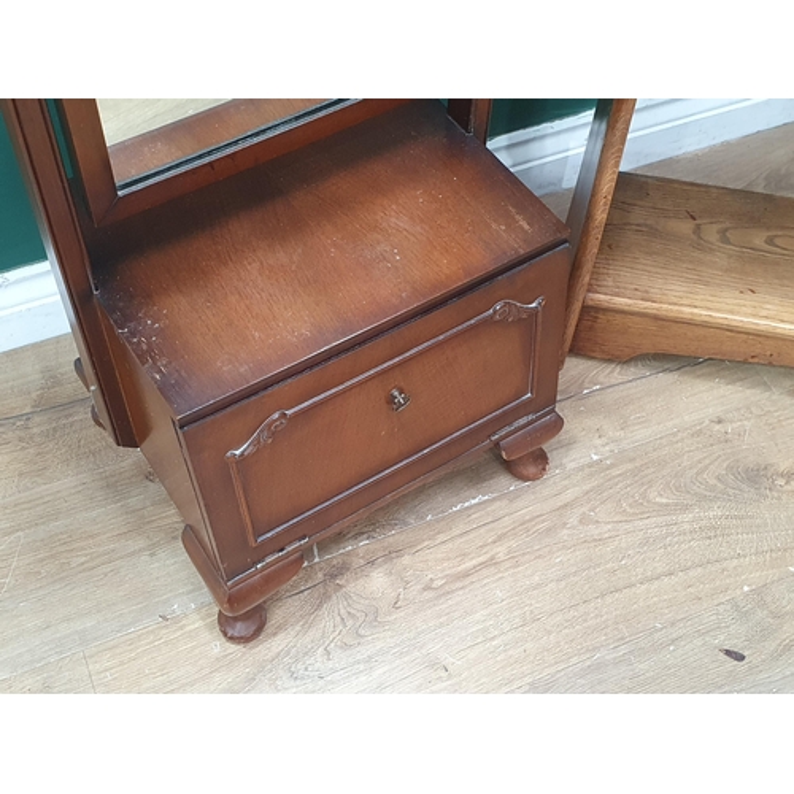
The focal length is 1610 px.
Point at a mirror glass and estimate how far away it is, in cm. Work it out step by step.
Position in the image: (189, 131)
Edges: (107, 143), (339, 102)
Apparent size = √((339 − 107)² + (143 − 102)²) = 236 px
Physical size ≈ 21.7 cm
Depth = focal length × physical size ÷ apparent size = 1610 × 21.7 ÷ 236 = 148.0 cm
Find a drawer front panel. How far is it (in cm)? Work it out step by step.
Position in the image: (378, 413)
Edges: (207, 515), (562, 305)
Apparent size = √((562 − 207)² + (515 − 305)²) = 412 px
Physical size ≈ 40.3 cm
Depth = focal length × physical size ÷ apparent size = 1610 × 40.3 ÷ 412 = 157.5 cm
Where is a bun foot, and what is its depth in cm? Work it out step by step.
Position in the image: (243, 624)
Edges: (221, 631), (265, 618)
Apparent size = √((265 − 221)² + (631 − 618)²) = 46 px
Physical size ≈ 4.8 cm
Depth = focal length × physical size ÷ apparent size = 1610 × 4.8 ÷ 46 = 168.0 cm
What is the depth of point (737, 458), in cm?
184.8
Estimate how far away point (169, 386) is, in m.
1.436
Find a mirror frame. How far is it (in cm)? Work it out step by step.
Position in the image: (197, 165)
Edges: (80, 175), (404, 102)
Apparent size = √((404 − 80)² + (175 − 102)²) = 332 px
Physical size ≈ 30.7 cm
Depth = focal length × physical size ÷ apparent size = 1610 × 30.7 ÷ 332 = 148.9 cm
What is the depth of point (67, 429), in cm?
186.7
